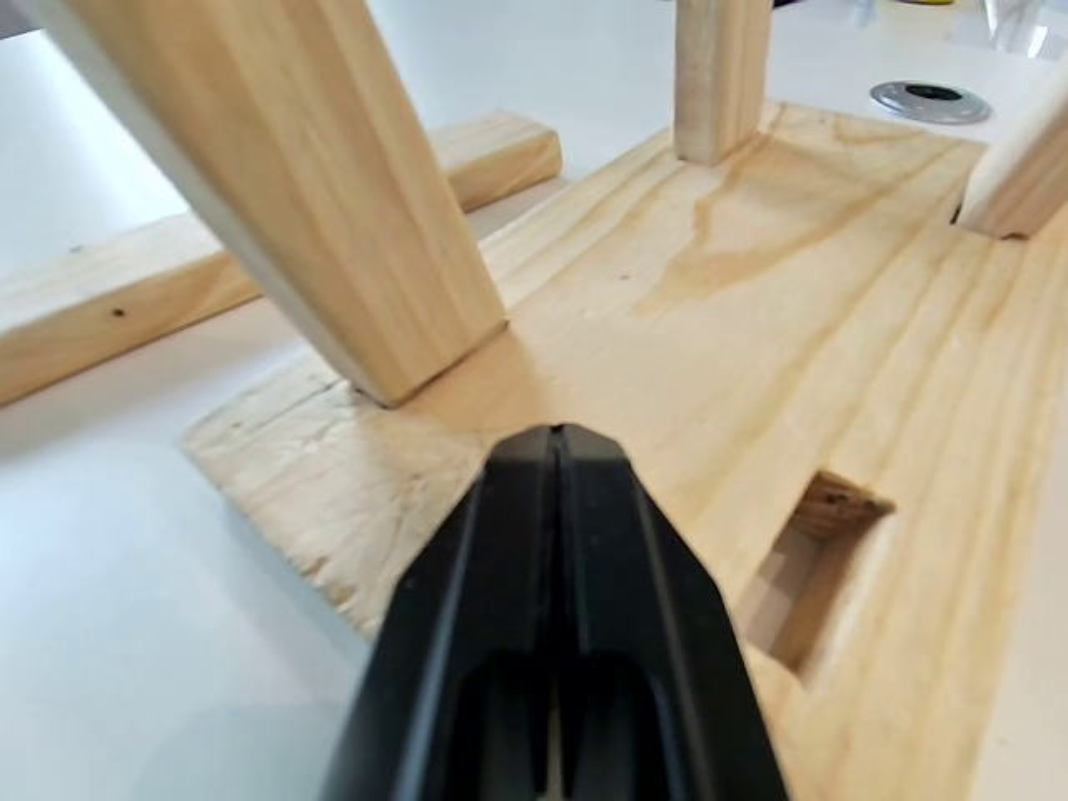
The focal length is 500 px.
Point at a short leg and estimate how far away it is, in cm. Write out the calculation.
Position in the image: (309, 186)
Opposite edges: (200, 217), (389, 55)
Size in the image = sqrt((389 - 200)**2 + (217 - 55)**2) = 249 px
True size ~ 4.5 cm
Depth = focal length * true size / size in the image = 500 * 4.5 / 249 = 9.0 cm
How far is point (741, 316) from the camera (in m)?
0.130
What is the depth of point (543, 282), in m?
0.145
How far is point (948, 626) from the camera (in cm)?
8.1
